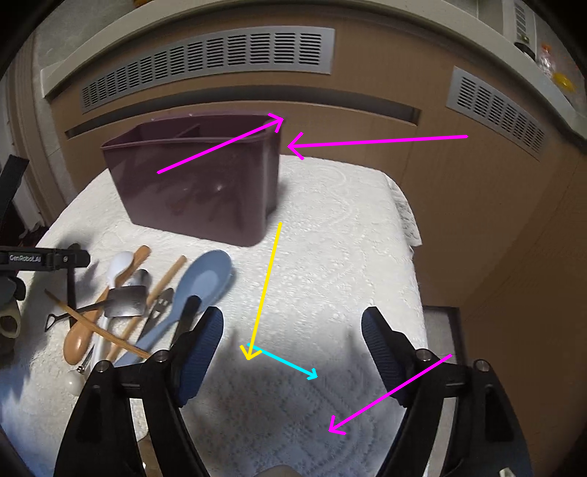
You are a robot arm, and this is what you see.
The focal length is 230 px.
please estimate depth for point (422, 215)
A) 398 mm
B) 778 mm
A
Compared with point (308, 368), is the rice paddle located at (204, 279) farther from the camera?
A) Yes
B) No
A
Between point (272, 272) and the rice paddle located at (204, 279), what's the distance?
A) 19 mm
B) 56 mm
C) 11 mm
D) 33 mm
B
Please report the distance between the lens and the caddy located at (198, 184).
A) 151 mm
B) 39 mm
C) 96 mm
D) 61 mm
A
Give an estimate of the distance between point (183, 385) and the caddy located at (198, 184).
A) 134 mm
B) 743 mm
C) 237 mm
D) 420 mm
A
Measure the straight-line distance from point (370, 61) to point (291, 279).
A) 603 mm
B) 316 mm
B
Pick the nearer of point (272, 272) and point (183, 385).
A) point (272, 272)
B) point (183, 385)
B
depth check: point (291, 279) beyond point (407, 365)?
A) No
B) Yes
B
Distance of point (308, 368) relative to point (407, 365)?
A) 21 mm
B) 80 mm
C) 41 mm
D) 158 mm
B
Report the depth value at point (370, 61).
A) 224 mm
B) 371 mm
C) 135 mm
A
